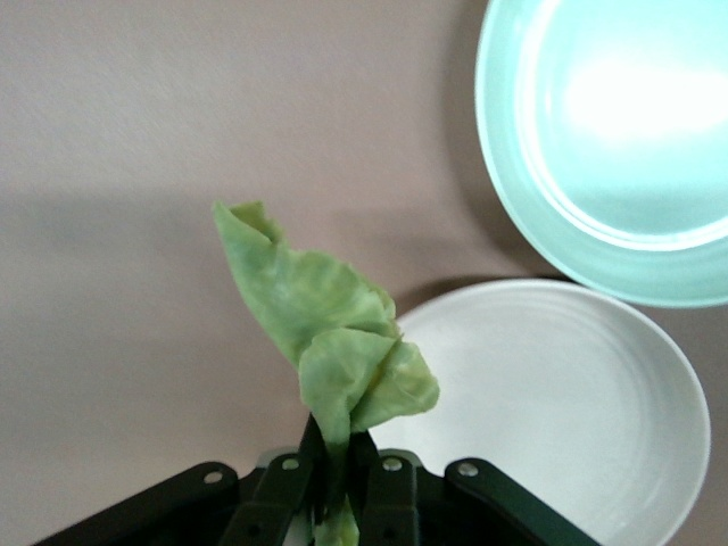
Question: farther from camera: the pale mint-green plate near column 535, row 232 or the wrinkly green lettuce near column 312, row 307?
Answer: the pale mint-green plate

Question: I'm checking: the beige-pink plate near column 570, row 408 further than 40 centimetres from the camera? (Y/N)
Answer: N

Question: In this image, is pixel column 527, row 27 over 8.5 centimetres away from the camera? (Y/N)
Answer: Y

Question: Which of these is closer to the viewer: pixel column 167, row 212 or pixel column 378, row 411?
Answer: pixel column 378, row 411

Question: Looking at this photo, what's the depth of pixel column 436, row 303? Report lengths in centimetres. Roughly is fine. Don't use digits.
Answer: twenty-one centimetres

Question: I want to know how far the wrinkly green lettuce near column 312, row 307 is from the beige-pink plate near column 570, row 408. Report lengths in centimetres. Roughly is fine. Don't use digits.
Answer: eighteen centimetres

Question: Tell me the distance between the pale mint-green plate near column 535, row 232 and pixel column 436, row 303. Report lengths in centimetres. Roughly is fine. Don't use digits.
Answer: five centimetres

